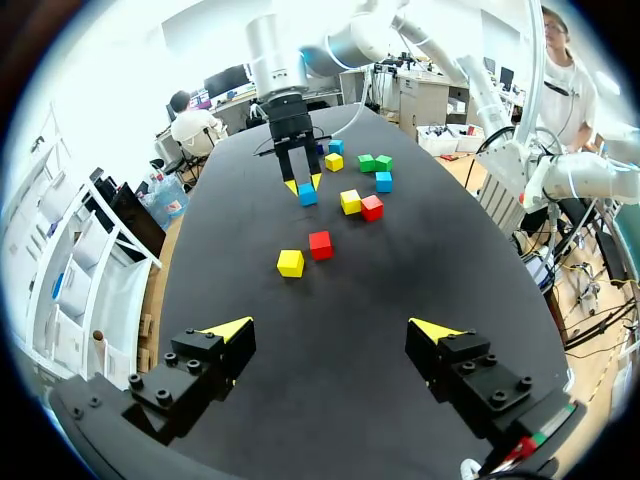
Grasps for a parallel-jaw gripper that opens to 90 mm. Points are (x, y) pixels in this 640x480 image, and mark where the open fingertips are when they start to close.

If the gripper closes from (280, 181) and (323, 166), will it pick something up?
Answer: Yes

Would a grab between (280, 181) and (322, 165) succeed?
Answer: Yes

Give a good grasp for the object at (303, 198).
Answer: [[279, 181], [324, 167]]

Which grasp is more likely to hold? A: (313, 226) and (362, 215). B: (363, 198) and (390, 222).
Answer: B

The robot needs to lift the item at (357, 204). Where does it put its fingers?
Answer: [[338, 216], [385, 206]]

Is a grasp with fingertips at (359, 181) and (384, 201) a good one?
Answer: No

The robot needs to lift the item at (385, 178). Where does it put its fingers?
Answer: [[371, 185], [395, 186]]

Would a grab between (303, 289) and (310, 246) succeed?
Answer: No

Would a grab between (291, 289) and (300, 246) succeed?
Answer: Yes

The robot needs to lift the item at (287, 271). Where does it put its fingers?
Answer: [[276, 279], [306, 253]]

